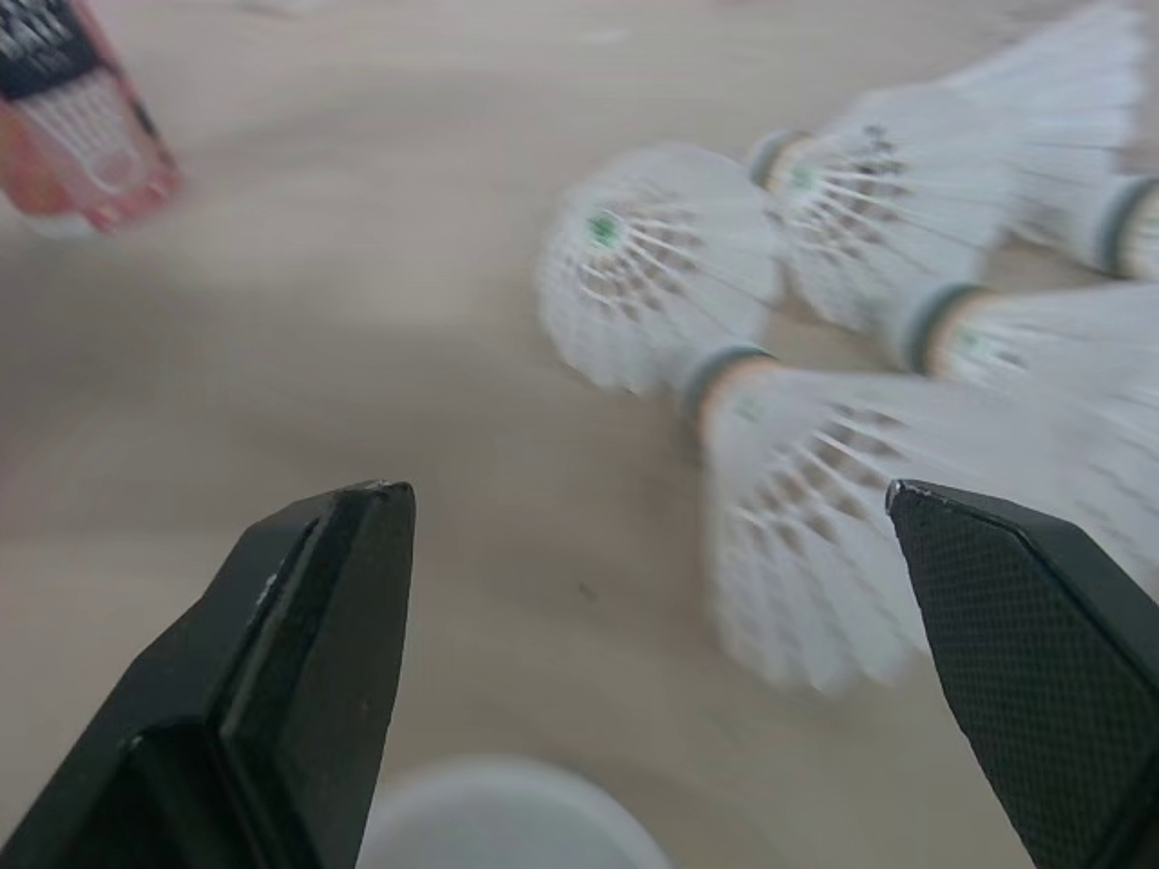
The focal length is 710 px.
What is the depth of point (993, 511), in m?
0.080
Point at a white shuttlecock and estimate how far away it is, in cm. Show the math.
Position in the image: (658, 263)
Edge pixels: (542, 318), (762, 213)
Size in the image = √((762 - 542)² + (318 - 213)²) = 244 px
True size ≈ 7.4 cm
Depth = focal length · true size / size in the image = 710 · 7.4 / 244 = 21.5 cm
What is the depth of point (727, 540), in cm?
14.5
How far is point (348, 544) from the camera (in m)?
0.073
